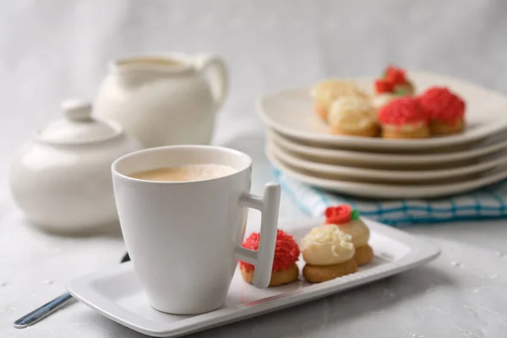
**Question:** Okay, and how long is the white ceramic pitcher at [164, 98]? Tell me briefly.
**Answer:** The length of the white ceramic pitcher at [164, 98] is about 11 centimeters.

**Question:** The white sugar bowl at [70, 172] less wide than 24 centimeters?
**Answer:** Yes.

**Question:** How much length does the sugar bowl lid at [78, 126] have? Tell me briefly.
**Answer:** From one end to the other, the sugar bowl lid at [78, 126] is roughly 6 centimeters.

